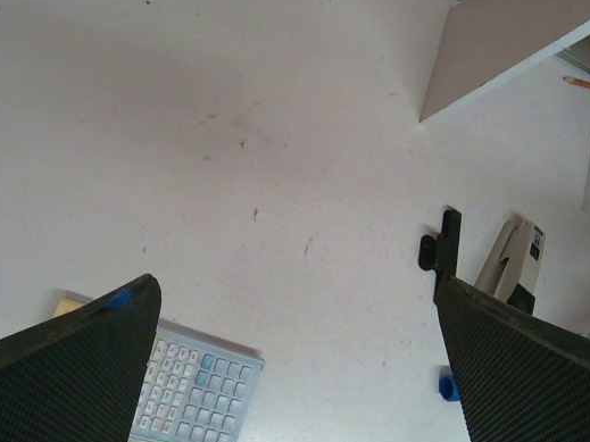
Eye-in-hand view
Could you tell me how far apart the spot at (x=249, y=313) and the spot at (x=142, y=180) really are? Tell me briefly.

Roughly 5.5 inches.

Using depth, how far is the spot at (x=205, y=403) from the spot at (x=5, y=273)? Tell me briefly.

Close to 6.9 inches.

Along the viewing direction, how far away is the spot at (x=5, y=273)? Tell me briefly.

Approximately 12.7 inches.

